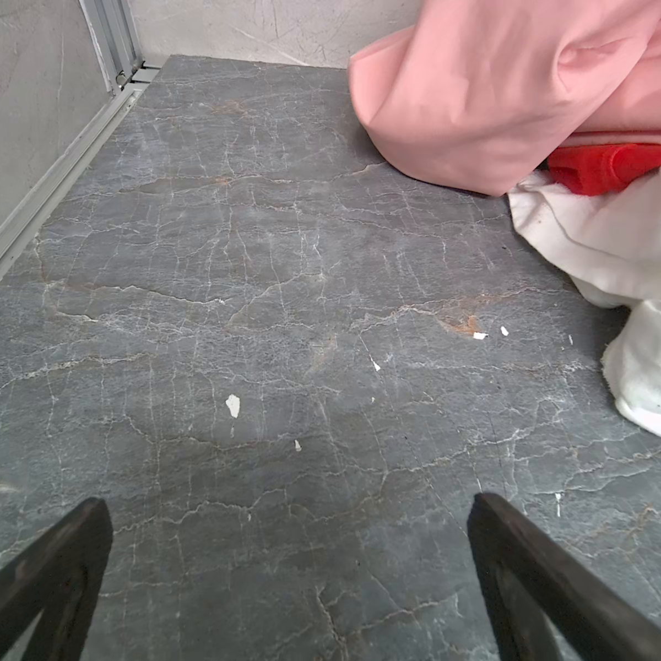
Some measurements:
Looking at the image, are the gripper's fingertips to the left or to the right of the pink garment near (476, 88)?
Left
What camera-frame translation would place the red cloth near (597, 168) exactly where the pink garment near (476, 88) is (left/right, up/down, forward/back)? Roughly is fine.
3 inches left, 1 inch up and 1 inch back
